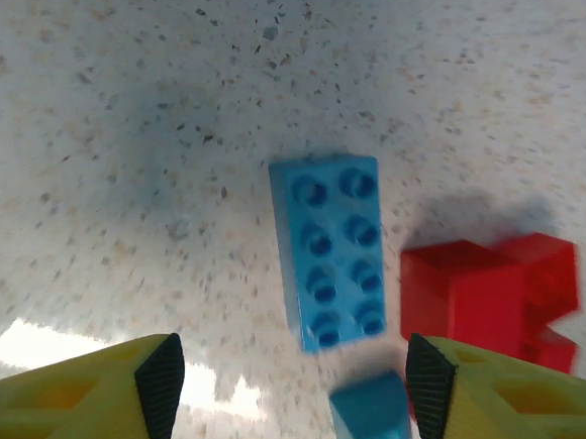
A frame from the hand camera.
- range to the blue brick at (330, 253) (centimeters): 12.7
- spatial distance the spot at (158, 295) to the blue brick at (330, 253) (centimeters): 6.0
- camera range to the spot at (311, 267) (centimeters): 12.6
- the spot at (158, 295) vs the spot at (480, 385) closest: spot at (480, 385)
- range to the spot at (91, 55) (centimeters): 11.3
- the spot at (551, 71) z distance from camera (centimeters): 16.2
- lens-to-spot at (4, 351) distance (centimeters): 12.3
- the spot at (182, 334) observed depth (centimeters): 13.9
